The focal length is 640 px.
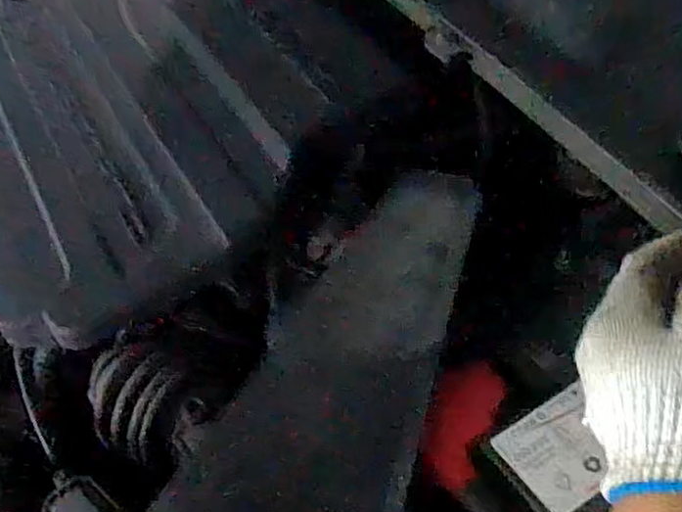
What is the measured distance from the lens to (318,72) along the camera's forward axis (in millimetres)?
545

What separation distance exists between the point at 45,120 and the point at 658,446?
553 mm

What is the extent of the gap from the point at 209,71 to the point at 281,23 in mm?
75

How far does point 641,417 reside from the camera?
271 mm

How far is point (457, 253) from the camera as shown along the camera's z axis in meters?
0.427

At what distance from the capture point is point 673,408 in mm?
264

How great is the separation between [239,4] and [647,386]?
19.64 inches

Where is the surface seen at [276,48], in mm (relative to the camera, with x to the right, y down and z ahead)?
(-53, -171, 568)

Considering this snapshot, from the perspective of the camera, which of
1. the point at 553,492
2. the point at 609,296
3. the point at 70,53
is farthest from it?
the point at 70,53

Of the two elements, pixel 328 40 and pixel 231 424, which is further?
pixel 328 40

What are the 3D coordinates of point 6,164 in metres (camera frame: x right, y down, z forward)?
(-0.281, -0.073, 0.561)

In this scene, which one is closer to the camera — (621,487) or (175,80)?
(621,487)

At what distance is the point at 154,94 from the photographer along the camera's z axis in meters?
0.571

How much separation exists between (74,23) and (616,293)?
58.3 cm

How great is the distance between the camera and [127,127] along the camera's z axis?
0.556 metres

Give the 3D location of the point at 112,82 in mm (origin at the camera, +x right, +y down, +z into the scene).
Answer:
(-200, -148, 591)

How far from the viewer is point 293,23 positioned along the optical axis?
1.896ft

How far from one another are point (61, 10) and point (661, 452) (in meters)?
0.686

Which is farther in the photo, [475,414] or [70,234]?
[70,234]

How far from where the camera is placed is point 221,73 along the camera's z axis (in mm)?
567

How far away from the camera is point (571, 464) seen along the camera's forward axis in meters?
0.355

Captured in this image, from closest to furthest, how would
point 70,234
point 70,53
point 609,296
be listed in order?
1. point 609,296
2. point 70,234
3. point 70,53

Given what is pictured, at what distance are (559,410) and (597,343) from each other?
0.096 m
